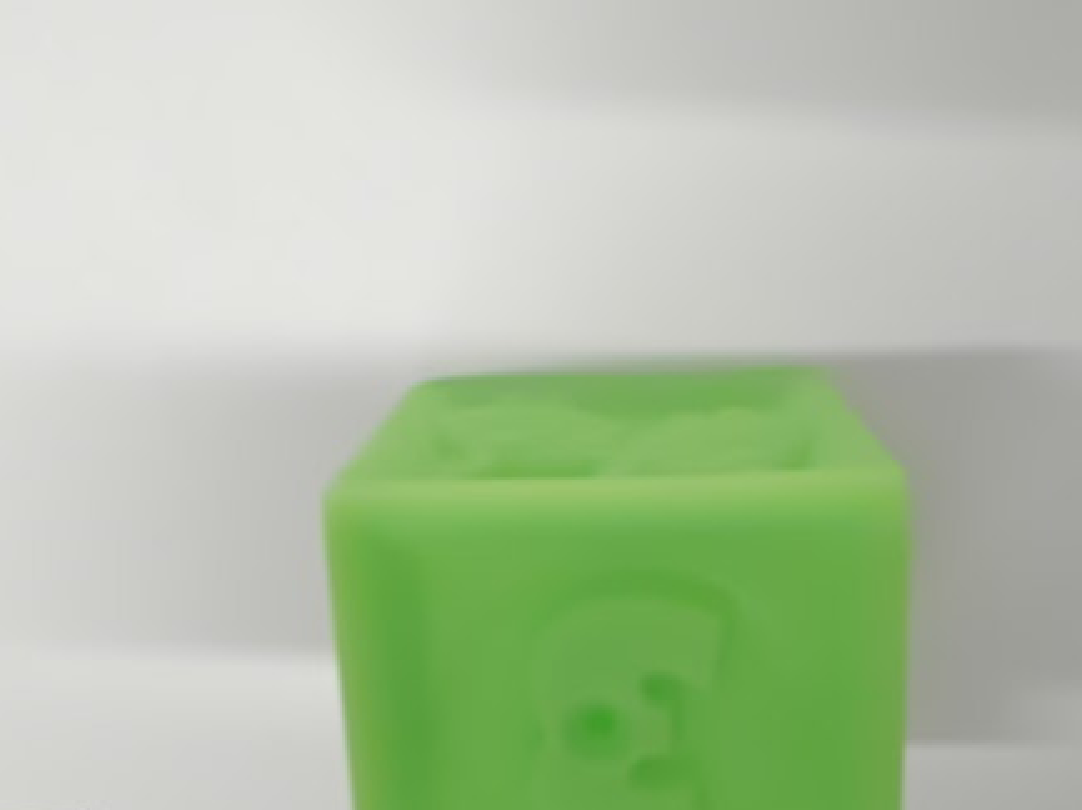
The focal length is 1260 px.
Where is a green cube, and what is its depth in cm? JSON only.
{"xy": [620, 588], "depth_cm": 11.6}
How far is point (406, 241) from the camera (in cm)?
15.7
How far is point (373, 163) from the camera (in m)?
0.154
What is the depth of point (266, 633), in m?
0.171
